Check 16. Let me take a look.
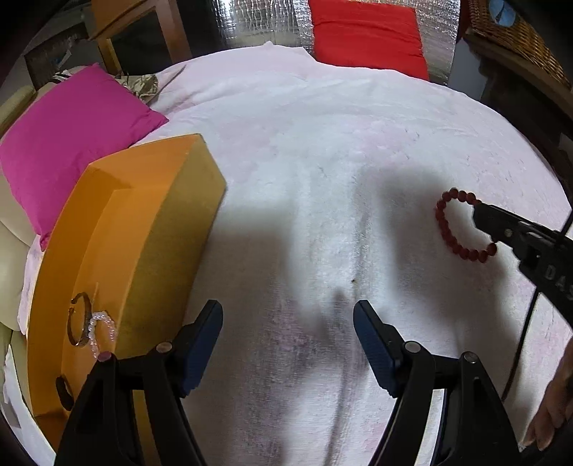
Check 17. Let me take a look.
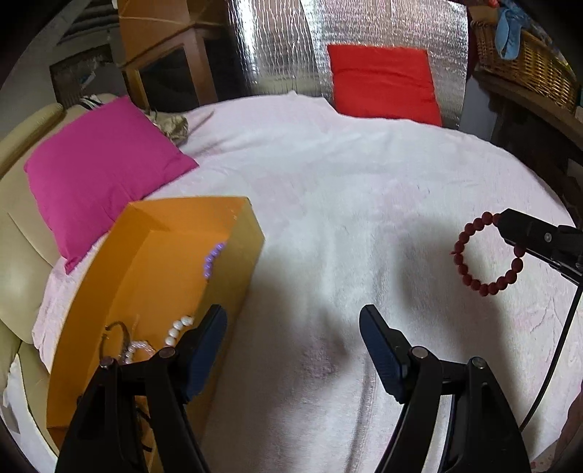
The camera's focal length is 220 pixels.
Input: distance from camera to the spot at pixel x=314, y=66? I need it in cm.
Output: 70.5cm
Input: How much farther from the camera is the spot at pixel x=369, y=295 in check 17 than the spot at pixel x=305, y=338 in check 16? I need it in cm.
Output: 6.3cm
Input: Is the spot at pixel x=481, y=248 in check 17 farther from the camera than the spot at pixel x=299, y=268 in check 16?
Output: yes
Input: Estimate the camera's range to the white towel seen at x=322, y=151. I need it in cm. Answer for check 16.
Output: 22.2cm
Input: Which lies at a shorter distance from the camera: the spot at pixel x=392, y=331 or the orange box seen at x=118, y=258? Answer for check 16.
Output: the spot at pixel x=392, y=331
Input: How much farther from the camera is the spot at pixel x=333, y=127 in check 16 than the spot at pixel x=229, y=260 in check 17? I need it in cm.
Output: 6.9cm
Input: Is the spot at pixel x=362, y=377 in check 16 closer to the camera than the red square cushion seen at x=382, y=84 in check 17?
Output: yes
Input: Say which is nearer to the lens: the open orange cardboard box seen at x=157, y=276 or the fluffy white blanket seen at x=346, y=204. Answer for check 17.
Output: the open orange cardboard box
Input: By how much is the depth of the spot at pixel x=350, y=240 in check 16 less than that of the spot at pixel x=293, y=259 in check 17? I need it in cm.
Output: 7.3cm
